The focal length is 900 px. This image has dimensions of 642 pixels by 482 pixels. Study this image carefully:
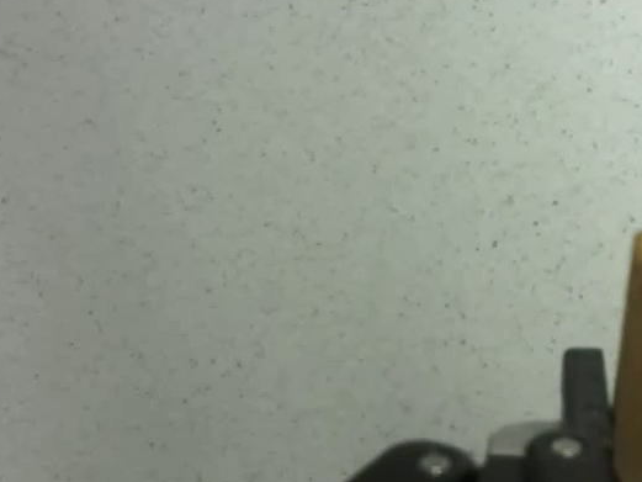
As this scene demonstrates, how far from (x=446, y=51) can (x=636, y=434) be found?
256 millimetres

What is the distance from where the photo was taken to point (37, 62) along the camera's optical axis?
42.4 cm

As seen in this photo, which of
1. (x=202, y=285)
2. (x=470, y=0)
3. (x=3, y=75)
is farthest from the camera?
(x=3, y=75)

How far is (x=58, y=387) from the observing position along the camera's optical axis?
15.77 inches

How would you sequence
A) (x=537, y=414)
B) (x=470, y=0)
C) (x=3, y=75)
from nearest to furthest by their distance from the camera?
(x=537, y=414) → (x=470, y=0) → (x=3, y=75)

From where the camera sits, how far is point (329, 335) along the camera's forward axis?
0.363 meters

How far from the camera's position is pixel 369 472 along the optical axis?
0.118 meters

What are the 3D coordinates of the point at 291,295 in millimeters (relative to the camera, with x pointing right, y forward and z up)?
(-11, 371, -22)

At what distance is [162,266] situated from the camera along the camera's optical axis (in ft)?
1.284

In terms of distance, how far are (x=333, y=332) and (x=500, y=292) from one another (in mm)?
69

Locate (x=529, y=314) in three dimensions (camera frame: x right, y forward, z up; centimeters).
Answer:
(7.9, 33.7, -2.8)

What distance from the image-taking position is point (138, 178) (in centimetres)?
40.1

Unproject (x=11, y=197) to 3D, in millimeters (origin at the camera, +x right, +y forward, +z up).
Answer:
(-132, 420, 18)

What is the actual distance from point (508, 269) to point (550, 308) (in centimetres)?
2.2

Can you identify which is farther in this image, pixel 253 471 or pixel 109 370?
pixel 109 370

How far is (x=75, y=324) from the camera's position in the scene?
402mm

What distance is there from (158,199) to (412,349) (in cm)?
12.7

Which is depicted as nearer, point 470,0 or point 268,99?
point 470,0

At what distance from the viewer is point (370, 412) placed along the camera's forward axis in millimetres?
354

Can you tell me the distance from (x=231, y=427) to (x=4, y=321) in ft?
0.374

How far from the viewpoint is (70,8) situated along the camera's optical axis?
0.423 m

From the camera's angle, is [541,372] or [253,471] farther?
[253,471]

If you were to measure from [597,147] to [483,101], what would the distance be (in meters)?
0.048
